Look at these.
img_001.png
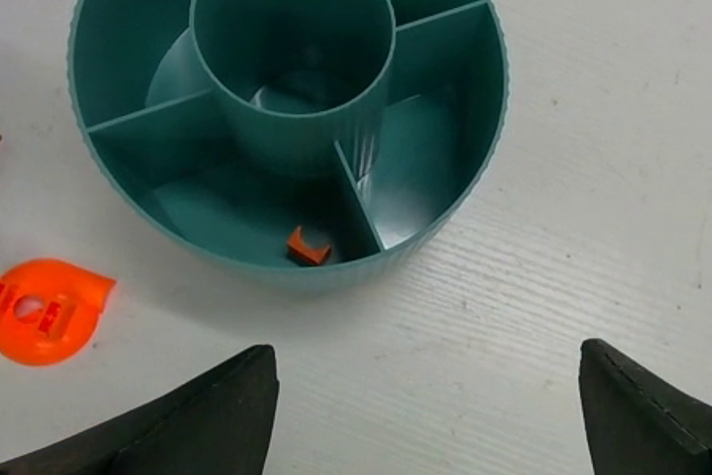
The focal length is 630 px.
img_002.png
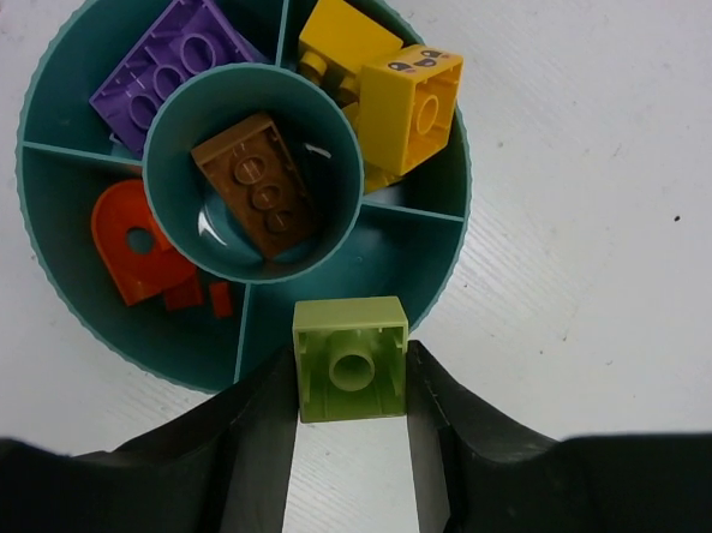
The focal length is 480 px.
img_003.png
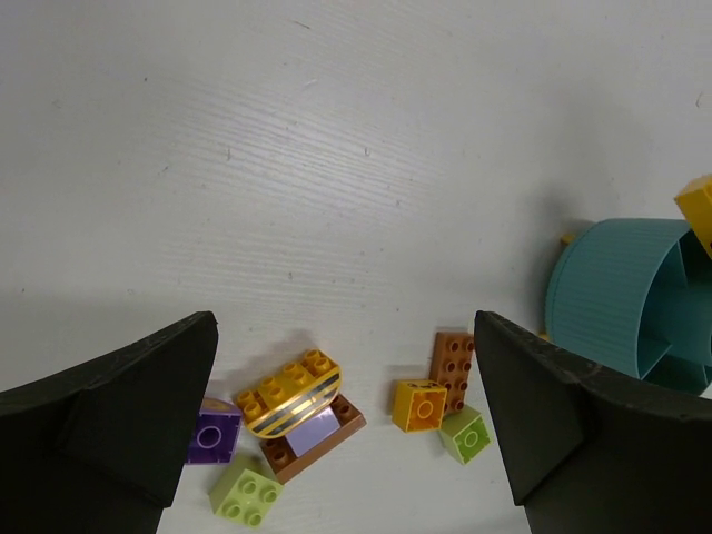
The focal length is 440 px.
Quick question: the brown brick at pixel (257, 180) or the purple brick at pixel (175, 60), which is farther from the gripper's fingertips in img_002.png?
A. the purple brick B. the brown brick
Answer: A. the purple brick
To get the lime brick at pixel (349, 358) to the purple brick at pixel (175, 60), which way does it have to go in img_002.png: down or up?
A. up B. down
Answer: A. up
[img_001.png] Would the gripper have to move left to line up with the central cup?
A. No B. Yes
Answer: B. Yes
